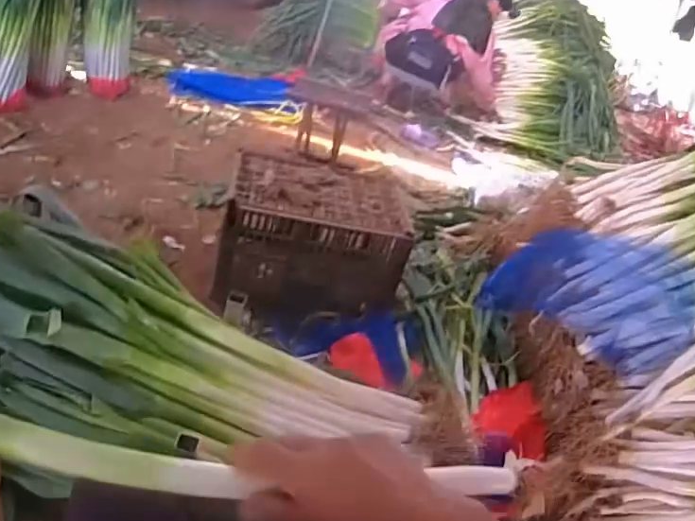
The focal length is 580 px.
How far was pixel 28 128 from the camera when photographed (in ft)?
5.890

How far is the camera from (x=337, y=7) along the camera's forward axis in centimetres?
296.7

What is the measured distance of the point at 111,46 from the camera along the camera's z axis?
2.119 meters

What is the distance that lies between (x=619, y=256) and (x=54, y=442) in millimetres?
1093

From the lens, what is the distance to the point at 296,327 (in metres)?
1.506

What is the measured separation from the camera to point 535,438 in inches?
43.75

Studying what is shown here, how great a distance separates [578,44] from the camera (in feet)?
10.546

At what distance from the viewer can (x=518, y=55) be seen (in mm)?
3180

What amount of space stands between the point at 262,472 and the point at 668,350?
0.911 m

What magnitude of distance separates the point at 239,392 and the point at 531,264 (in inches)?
32.65

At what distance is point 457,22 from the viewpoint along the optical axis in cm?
263.1

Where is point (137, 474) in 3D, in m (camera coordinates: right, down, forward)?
(-0.129, 0.136, 0.328)

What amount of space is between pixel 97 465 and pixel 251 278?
3.916 feet

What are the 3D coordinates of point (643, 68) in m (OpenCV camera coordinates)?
(2.886, -1.791, 4.893)

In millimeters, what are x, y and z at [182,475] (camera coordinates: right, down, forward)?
(-103, 137, 339)

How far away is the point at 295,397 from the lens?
0.777m
